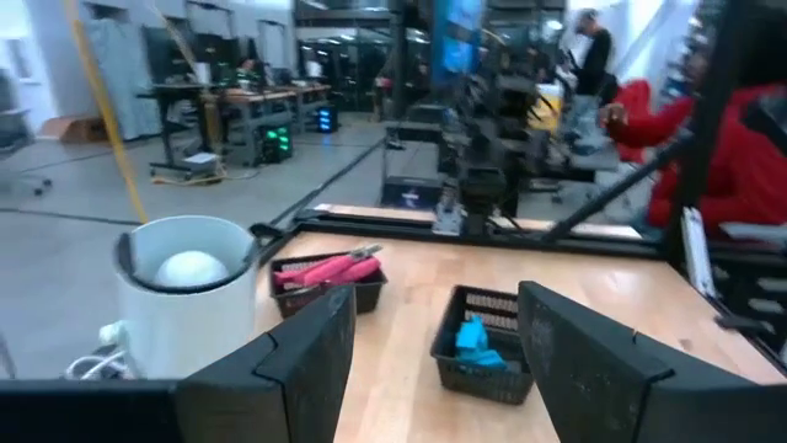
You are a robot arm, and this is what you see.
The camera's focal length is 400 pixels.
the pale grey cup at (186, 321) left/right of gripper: left
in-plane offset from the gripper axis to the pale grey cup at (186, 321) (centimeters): left 17 / down 12
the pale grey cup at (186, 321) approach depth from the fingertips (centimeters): 17
